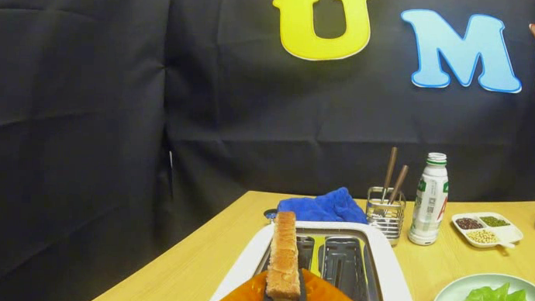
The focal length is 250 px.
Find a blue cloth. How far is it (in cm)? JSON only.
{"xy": [333, 207], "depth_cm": 52.8}
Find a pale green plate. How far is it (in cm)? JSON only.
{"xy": [450, 298], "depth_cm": 27.3}
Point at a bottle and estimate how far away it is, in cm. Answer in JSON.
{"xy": [433, 184], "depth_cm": 42.6}
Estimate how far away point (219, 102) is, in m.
0.834
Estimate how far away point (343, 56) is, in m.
0.676
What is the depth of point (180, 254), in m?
0.443
